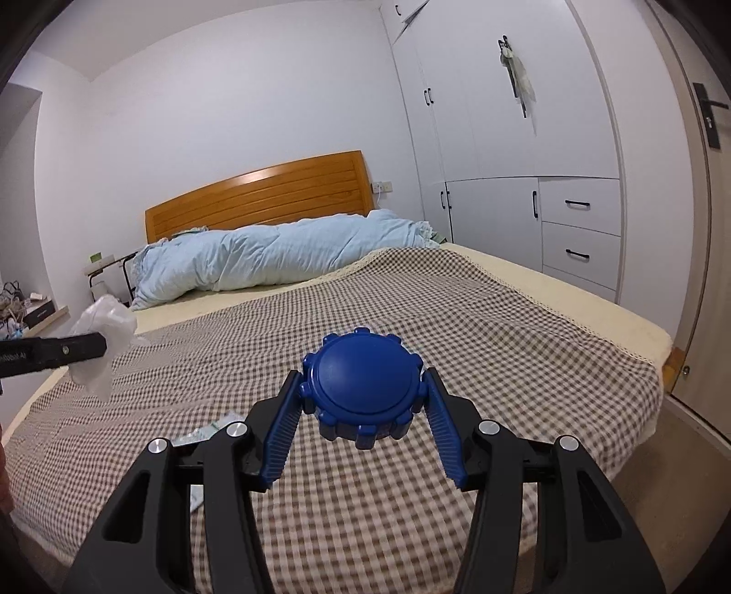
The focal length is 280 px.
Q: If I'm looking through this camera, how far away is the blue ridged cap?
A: ~102 mm
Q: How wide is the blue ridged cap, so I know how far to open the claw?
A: ~48 mm
